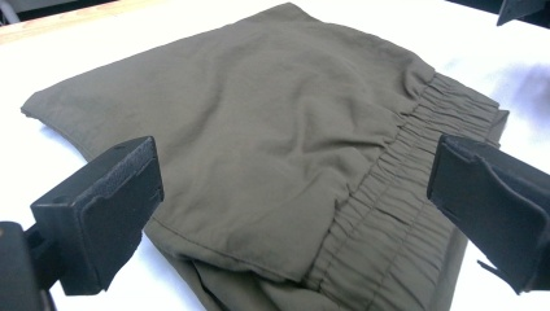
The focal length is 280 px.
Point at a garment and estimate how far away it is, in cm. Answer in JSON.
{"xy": [260, 141], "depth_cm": 18.5}
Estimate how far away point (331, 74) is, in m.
0.23
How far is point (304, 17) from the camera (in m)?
0.31
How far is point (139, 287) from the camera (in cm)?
13.3
